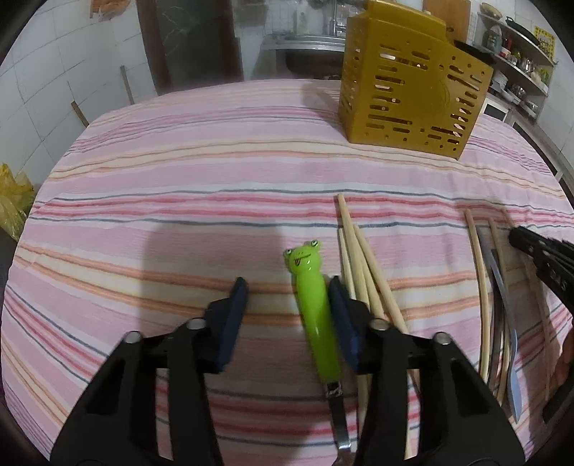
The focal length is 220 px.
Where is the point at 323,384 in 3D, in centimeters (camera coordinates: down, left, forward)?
(7.8, -1.8, 9.0)

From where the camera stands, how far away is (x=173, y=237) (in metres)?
0.141

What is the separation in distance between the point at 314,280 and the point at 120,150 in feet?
0.907

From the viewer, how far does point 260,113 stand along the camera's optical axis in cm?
23.3

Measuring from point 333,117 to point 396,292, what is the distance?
0.204m

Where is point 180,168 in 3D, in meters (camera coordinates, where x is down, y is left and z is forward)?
(-0.055, 0.098, 0.182)

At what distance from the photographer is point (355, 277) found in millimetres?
123

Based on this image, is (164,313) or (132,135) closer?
(164,313)

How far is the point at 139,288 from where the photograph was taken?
0.388ft

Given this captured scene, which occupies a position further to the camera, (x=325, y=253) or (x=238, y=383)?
(x=325, y=253)

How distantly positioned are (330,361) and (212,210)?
124 mm

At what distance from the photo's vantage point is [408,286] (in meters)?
0.119

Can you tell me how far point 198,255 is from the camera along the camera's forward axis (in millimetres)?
134

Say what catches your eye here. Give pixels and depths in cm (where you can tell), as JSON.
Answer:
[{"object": "bench", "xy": [179, 172], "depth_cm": 17.8}, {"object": "grey metal utensil", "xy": [502, 287]}]

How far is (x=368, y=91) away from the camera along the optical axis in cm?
15.9

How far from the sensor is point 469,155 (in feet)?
0.674

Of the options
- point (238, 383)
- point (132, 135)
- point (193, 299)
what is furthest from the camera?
point (132, 135)

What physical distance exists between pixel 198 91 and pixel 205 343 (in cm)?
37.1
